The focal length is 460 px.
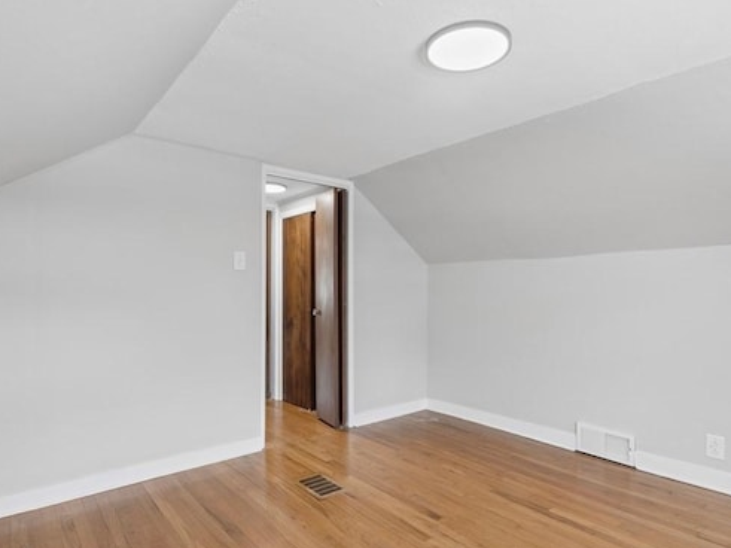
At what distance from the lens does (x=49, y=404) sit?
2296 mm

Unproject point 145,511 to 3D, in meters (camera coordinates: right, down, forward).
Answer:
(-1.12, 1.21, 2.23)

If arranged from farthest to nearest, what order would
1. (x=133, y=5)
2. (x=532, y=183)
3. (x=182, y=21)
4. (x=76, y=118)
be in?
(x=532, y=183), (x=76, y=118), (x=182, y=21), (x=133, y=5)

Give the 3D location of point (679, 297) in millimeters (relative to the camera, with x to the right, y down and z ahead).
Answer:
(1869, 143, 2810)

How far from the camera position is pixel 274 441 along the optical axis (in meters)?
3.30

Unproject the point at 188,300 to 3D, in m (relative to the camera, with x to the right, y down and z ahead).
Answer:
(-1.11, 0.17, 2.81)

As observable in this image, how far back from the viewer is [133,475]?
8.34ft

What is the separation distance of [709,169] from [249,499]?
113 inches

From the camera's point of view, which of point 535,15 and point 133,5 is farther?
point 535,15

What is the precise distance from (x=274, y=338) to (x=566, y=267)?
2821 mm

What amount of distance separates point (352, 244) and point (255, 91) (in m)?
1.81

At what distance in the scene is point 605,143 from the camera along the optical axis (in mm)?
2417

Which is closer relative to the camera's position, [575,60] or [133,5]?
[133,5]

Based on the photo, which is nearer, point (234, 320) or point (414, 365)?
point (234, 320)

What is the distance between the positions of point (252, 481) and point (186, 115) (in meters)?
2.06

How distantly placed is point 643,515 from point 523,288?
171 centimetres

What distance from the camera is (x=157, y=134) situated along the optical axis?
2.61 meters

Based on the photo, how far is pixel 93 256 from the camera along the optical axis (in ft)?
8.11

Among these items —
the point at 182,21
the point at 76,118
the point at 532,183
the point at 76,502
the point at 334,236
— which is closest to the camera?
the point at 182,21

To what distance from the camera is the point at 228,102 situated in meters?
2.20

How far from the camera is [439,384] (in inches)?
164

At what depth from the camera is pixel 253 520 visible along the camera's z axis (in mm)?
2166

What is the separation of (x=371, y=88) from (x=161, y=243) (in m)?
1.54
